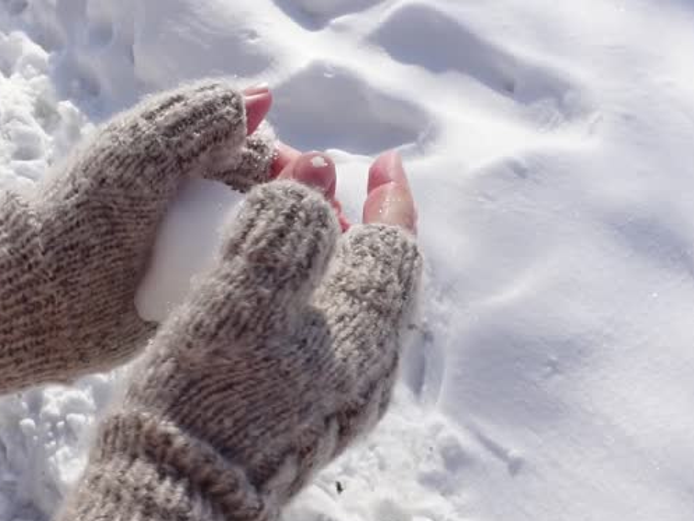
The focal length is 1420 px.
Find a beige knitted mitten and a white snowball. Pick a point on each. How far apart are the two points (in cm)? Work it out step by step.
Beige knitted mitten: at (50, 254), depth ≈ 64.2 cm
White snowball: at (186, 246), depth ≈ 65.8 cm
Gap across the image ≈ 6.1 cm
Depth gap = 65.8 - 64.2 = 1.6 cm
Distance = √(gap across the image² + depth gap²) = √(6.1² + 1.6²) = 6.3 cm
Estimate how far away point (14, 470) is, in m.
0.78
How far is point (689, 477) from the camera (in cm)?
73.9
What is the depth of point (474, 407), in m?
0.77
